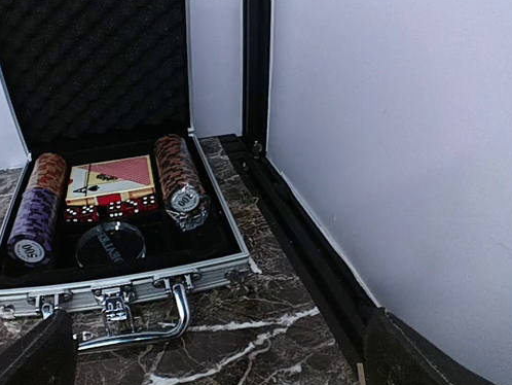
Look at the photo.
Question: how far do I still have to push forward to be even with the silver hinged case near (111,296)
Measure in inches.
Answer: 4.0

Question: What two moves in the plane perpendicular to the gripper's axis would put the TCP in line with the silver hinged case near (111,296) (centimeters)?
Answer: left: 7.7, down: 9.8

